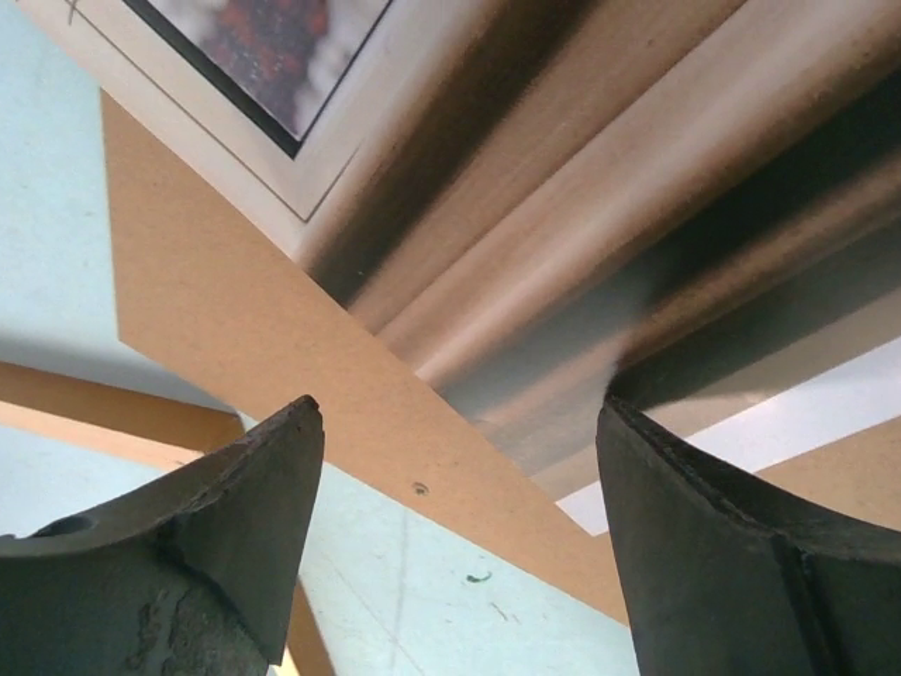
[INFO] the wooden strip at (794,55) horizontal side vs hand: right
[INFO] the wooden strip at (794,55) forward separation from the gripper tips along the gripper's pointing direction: 1.8cm
